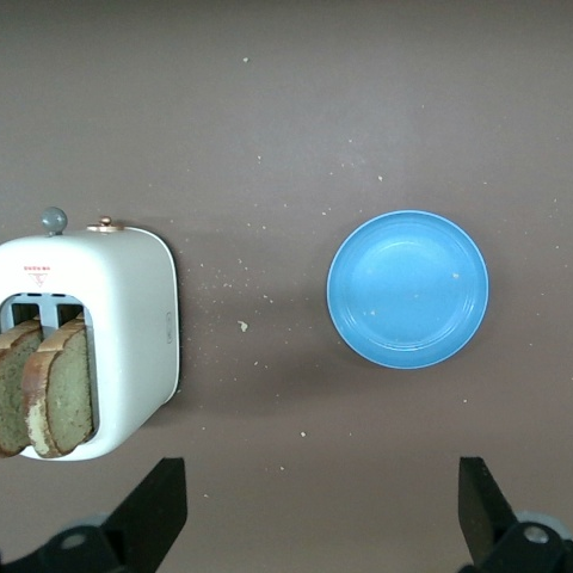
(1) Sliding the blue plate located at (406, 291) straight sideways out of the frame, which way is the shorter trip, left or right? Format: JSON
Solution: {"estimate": "right"}
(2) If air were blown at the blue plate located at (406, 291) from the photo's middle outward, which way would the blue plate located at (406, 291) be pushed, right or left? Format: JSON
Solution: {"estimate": "right"}
